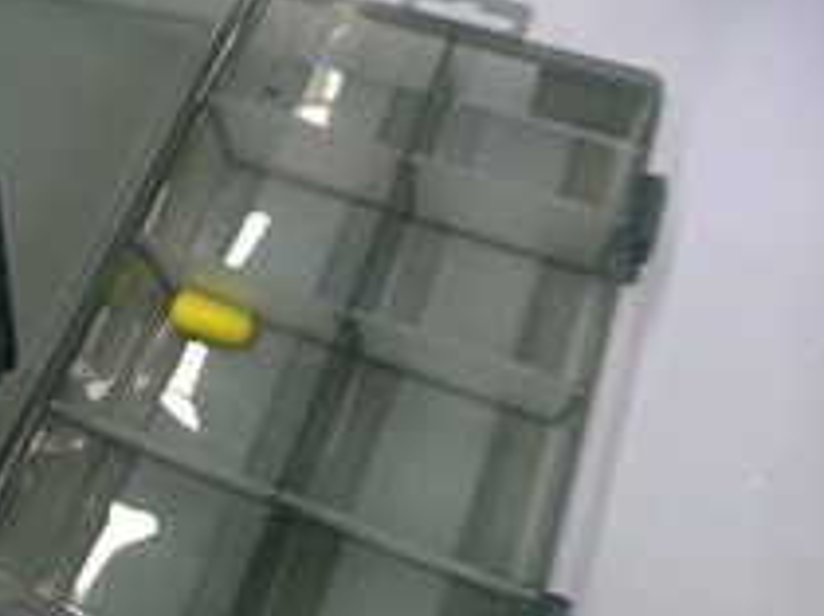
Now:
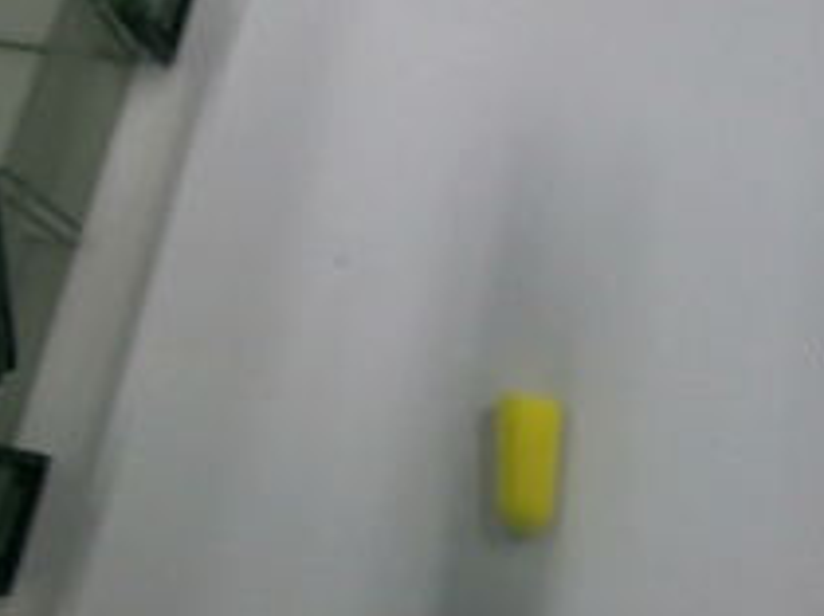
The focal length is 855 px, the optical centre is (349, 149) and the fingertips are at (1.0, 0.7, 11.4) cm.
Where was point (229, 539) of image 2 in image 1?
out of view
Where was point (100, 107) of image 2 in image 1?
[590, 317]
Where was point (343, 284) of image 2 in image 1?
[774, 494]
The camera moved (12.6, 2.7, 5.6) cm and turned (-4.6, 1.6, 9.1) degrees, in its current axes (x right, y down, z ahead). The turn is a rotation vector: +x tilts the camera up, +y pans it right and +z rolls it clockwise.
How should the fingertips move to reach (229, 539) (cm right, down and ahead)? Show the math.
Match in image 1: out of view, so can't triangulate
Depth ≈ 17.3 cm
Right of the camera = (x − centre x) × depth / focal length = (229 − 349) × 17.3 / 855 = -2.4 cm
Down from the camera = (y − centre y) × depth / focal length = (539 − 149) × 17.3 / 855 = 7.9 cm
Offset = (right, down, depth) − fingertips = (-2.4, 7.9, 17.3) − (1.0, 0.7, 11.4) = (-3.4, 7.2, 5.9) cm
Would the fingertips close on that exact spot? no
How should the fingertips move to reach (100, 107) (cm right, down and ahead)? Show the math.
Match in image 1: (590, 317)
Lens distortion: small
Without the rotation = (590, 317) rotated by (4.6, -1.6, -9.1) degrees = (580, 209)
Shift in x = 580 − 100 = 480 px
Pixels from centre = 580 − 349 = 231 px
Depth = (focal length × move right − pixels from centre × move ahead) / shift = (855 × 12.6 − 231 × 5.6) / 480 = (10773 − 1293.6) / 480 = 9479.4 / 480 = 19.7 cm
Right of the camera = (x − centre x) × depth / focal length = (100 − 349) × 19.7 / 855 = -5.7 cm
Down from the camera = (y − centre y) × depth / focal length = (107 − 149) × 19.7 / 855 = -1.0 cm
Offset = (right, down, depth) − fingertips = (-5.7, -1.0, 19.7) − (1.0, 0.7, 11.4) = (-6.7, -1.7, 8.3) cm
Would the fingertips close on that exact spot? no
